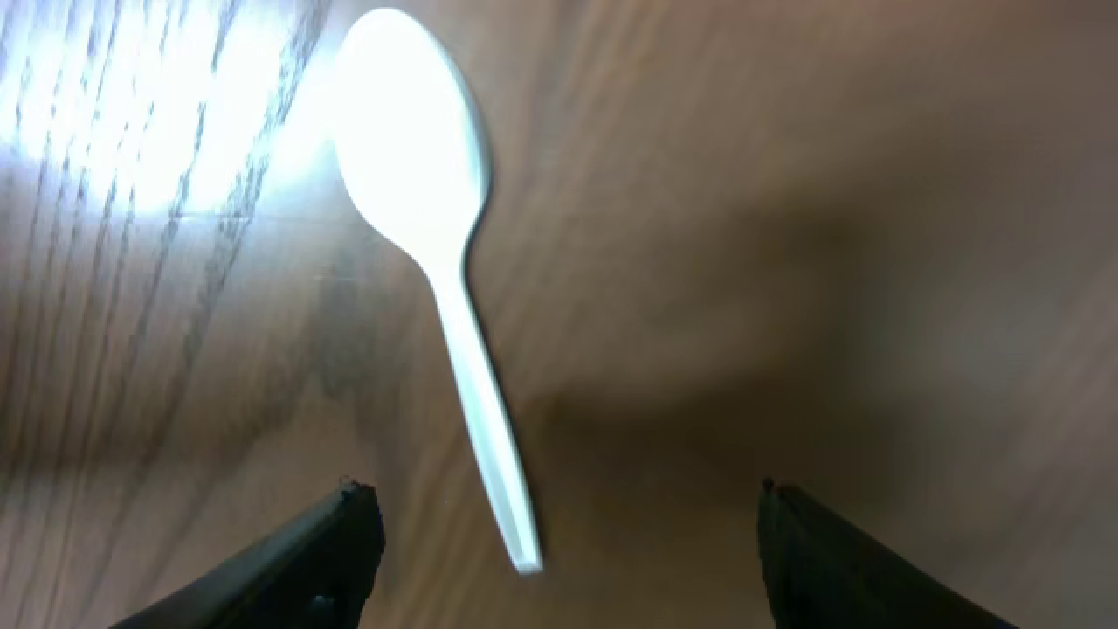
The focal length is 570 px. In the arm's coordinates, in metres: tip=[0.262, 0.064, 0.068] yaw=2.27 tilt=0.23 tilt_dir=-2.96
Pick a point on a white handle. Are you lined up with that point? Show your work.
White handle: at (483, 404)
Going straight down, the gripper lands at: (529, 359)
Offset right in the image: about -0.014 m
Offset up in the image: about -0.013 m
Image right, in the arm's axes = (cos(yaw), sin(yaw)) = (cos(2.27), sin(2.27)) = (-0.644, 0.765)
Image up, in the arm's axes = (-sin(yaw), cos(yaw)) = (-0.765, -0.644)
Move = offset right * image right + offset up * image up = -0.014 * (-0.644, 0.765) + (-0.013) * (-0.765, -0.644) = (0.019, -0.002) m
New position = tip + move = (0.262, 0.064) + (0.019, -0.002) = (0.281, 0.062) m
Length of the move = sqrt(0.019^2 + (-0.002)^2) = 0.019 m
Lined up (within 0.02 m)? 0.019 < 0.02, so yes
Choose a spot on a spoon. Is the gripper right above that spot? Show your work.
Spoon: at (409, 142)
Going straight down, the gripper lands at: (529, 359)
Offset right in the image: about -0.032 m
Offset up in the image: about 0.064 m
Image right, in the arm's axes = (cos(yaw), sin(yaw)) = (cos(2.27), sin(2.27)) = (-0.644, 0.765)
Image up, in the arm's axes = (-sin(yaw), cos(yaw)) = (-0.765, -0.644)
Move = offset right * image right + offset up * image up = -0.032 * (-0.644, 0.765) + 0.064 * (-0.765, -0.644) = (-0.028, -0.066) m
New position = tip + move = (0.262, 0.064) + (-0.028, -0.066) = (0.234, -0.002) m
Length of the move = sqrt((-0.028)^2 + (-0.066)^2) = 0.072 m
Lined up (within 0.02 m)? 0.072 >= 0.02, so no
